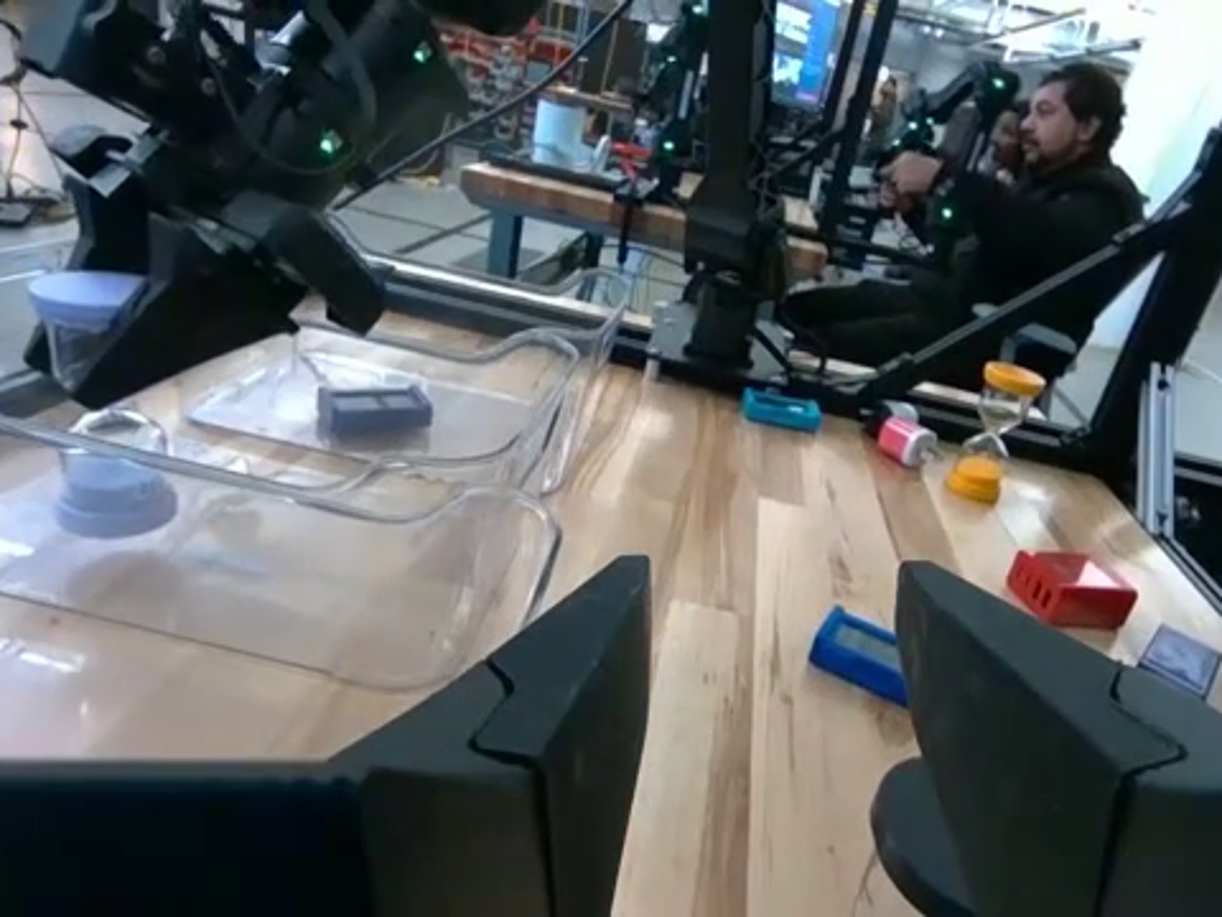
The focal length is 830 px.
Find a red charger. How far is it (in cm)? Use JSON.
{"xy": [1067, 589], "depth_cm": 45.7}
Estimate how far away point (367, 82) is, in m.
0.330
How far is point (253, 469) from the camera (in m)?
0.392
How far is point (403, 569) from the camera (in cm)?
35.0
